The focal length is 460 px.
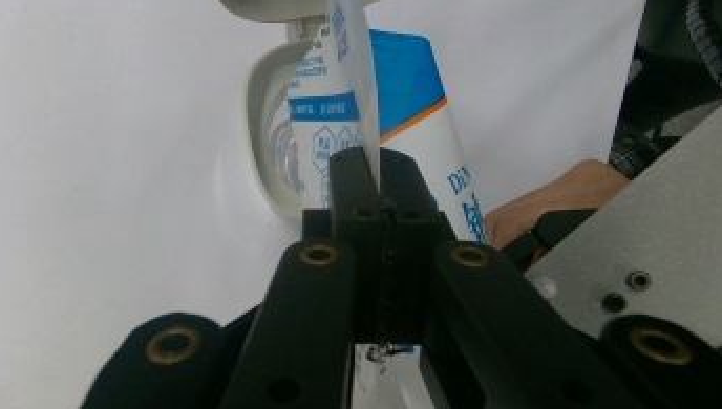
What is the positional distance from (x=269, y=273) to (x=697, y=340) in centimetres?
23.4

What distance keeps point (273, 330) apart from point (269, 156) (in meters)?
0.138

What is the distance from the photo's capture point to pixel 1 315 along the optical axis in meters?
0.253

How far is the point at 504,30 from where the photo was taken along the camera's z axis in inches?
12.12

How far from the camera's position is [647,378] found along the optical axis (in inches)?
2.25

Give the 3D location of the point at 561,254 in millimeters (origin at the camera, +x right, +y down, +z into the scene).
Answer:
(48, 12, 113)

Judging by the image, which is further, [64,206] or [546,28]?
[546,28]

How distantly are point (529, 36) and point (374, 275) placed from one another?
0.909ft

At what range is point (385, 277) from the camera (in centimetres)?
9.0

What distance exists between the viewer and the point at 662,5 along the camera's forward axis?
360mm

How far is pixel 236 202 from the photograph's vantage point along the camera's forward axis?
10.82 inches

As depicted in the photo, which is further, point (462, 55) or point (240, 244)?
point (462, 55)

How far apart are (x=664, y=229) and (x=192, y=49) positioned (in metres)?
0.268

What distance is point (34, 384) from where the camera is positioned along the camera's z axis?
25.2cm

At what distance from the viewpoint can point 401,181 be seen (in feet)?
0.347

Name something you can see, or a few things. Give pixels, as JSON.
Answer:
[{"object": "pouch", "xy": [414, 93]}]

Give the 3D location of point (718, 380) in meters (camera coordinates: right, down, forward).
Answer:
(0.043, 0.021, 0.057)

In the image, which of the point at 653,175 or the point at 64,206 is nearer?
the point at 653,175
